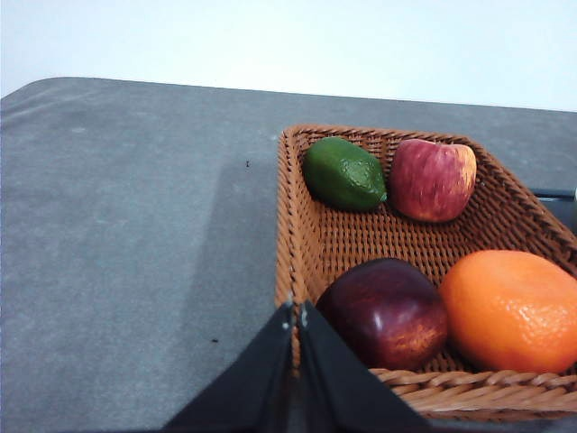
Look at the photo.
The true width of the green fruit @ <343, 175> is 0.057 meters.
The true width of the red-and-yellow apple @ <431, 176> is 0.069 meters.
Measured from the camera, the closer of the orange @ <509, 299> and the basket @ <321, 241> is the orange.
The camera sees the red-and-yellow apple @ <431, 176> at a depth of 0.331 meters.
